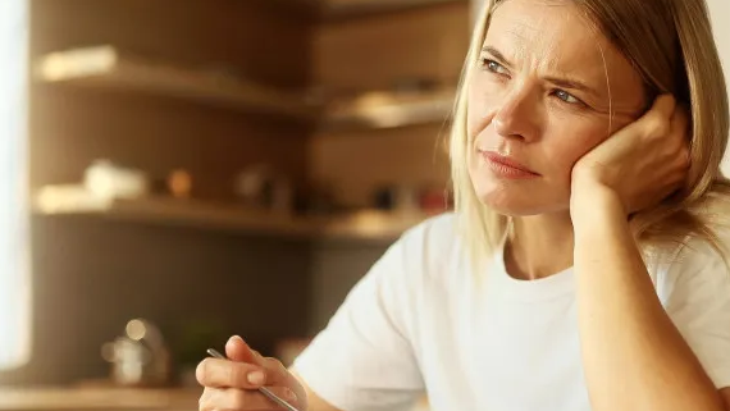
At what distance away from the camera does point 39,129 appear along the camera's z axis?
3.76 metres

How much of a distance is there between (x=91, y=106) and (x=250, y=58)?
725 millimetres

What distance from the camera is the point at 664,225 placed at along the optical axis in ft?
4.44

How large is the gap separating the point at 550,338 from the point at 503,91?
278 mm

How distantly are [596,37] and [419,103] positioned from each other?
2.78 meters

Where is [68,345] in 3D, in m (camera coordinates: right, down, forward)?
(-0.85, 0.40, 3.83)

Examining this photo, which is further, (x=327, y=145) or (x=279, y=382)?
(x=327, y=145)

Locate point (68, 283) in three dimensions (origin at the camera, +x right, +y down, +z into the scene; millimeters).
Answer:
(-849, 225, 3840)

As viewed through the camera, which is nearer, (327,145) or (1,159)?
(1,159)

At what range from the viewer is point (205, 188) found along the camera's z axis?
4.26 m

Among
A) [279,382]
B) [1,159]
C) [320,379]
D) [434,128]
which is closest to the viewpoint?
[279,382]

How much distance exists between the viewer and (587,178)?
1.26m

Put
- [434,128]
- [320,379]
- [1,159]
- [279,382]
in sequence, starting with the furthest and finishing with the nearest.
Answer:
[434,128] > [1,159] > [320,379] > [279,382]

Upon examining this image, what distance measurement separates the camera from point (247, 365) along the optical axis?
1138mm

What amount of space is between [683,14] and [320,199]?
3.11 meters

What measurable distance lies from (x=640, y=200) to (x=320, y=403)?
0.44 meters

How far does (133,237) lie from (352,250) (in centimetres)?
89

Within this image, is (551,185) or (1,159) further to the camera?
(1,159)

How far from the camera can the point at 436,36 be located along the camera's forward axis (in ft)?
14.6

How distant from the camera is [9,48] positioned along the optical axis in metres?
3.65

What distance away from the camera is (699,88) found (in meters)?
1.36

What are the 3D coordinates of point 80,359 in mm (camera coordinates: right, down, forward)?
(-824, 446, 3871)

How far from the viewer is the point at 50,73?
147 inches
